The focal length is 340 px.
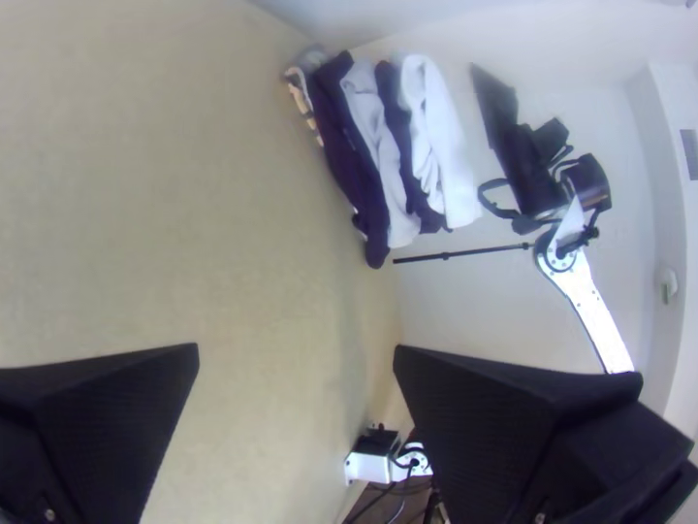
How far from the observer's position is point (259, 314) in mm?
300

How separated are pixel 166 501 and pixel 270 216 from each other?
0.28 meters

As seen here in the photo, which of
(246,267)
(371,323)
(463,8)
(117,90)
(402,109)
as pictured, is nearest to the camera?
(117,90)

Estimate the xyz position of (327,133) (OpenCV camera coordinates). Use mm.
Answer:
(-25, -170, 421)

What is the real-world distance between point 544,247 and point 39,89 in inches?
19.46

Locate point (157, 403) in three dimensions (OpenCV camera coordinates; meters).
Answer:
(-0.049, 0.037, 0.071)

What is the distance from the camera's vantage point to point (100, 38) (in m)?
0.16

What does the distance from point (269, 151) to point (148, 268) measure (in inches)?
7.73

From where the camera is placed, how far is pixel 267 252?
32.1cm

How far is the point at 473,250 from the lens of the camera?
1165 mm

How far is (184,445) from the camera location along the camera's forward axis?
0.20 metres

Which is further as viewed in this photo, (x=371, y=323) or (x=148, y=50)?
(x=371, y=323)

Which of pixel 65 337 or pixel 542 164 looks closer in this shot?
pixel 65 337

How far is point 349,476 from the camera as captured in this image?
1.396 feet

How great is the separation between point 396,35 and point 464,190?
686 millimetres

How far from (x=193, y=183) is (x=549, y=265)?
0.39 meters

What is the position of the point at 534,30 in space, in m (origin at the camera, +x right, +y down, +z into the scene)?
(0.627, -0.718, 0.747)

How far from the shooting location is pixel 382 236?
50.3cm

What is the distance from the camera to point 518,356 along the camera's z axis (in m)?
1.24

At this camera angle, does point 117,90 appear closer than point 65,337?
No

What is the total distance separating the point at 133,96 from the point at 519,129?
0.40m

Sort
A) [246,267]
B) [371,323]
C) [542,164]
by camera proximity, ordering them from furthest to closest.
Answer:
[371,323]
[542,164]
[246,267]

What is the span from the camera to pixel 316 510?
0.34 metres
